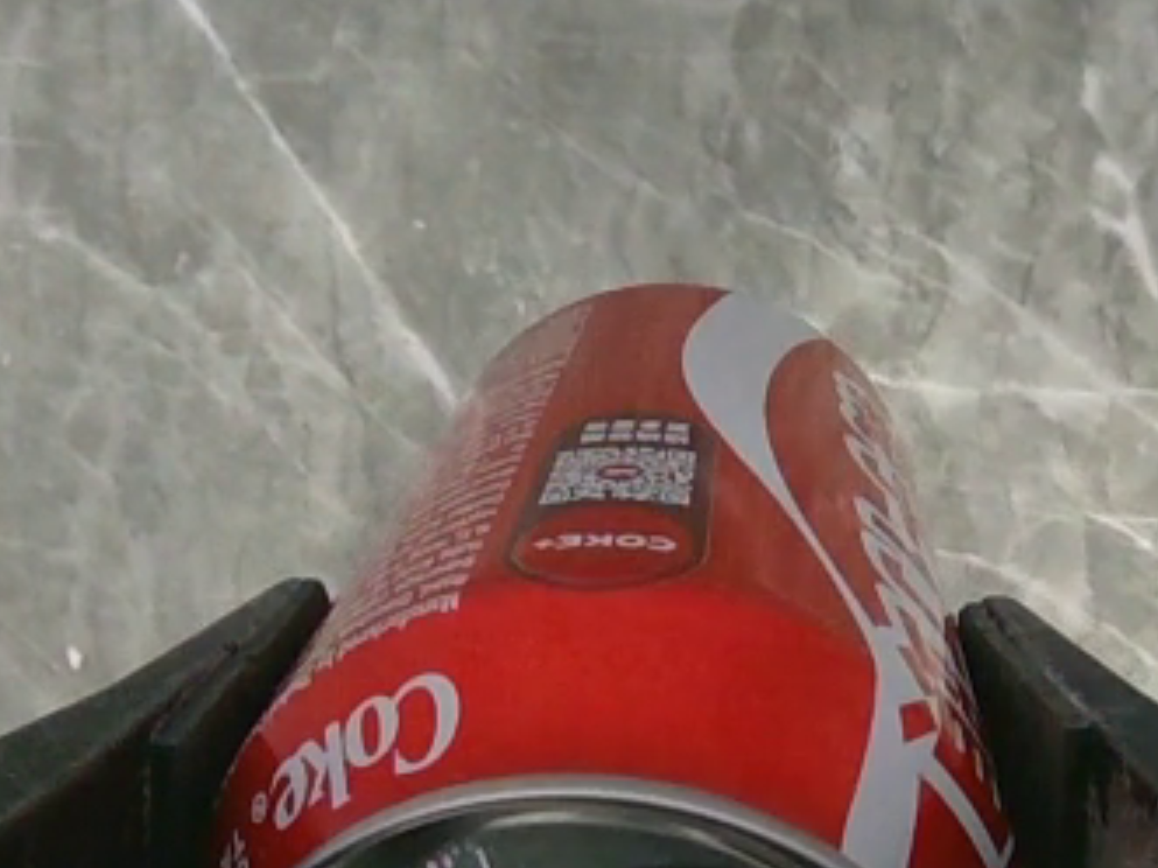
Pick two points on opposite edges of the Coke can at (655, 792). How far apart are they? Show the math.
Real size ≈ 5.8 cm
Edges: (222, 792), (995, 792)
Size in the image = 995 − 222 = 773 px
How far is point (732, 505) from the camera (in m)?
0.118
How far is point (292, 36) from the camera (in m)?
0.283
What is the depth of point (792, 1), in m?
0.250
